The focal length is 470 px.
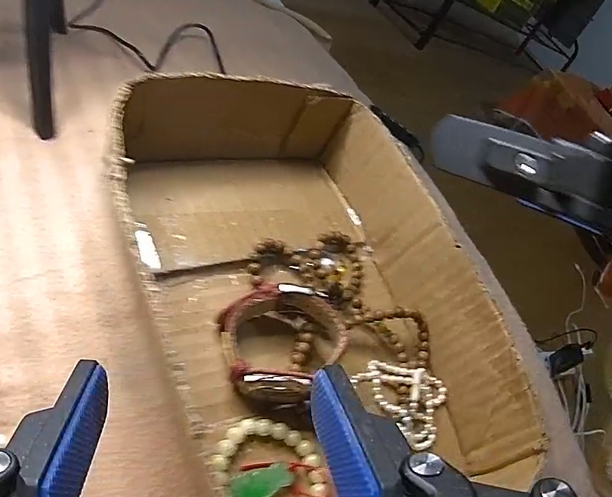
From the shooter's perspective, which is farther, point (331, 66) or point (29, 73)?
point (331, 66)

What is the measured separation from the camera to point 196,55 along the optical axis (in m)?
0.376

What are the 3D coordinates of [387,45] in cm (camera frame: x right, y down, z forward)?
(31.6, -71.4, 154.5)

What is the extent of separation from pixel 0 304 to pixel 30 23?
0.555 ft

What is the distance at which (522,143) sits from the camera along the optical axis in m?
0.125

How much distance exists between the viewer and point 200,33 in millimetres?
401

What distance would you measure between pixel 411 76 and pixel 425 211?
1330 mm

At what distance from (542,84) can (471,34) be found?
101.7cm

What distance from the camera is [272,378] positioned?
201 mm

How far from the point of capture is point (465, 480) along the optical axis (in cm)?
7.8

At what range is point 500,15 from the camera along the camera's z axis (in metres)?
1.825

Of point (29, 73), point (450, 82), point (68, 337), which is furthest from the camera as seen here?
point (450, 82)

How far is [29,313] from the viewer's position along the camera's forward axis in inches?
7.45

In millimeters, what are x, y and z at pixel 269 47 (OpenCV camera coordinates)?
(-30, -203, 442)

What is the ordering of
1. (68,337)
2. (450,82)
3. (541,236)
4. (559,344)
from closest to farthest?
(68,337) → (559,344) → (541,236) → (450,82)

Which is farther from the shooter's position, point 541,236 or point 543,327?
point 541,236

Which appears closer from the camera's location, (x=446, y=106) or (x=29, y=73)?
(x=29, y=73)

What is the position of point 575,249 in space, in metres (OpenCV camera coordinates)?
(0.888, 0.000, 1.337)

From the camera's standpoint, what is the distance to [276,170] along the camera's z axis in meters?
0.315

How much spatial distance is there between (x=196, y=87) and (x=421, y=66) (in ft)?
4.975

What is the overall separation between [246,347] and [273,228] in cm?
8.1

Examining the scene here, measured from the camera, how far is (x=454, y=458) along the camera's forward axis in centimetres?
24.9

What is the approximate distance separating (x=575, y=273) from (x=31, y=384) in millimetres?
1433
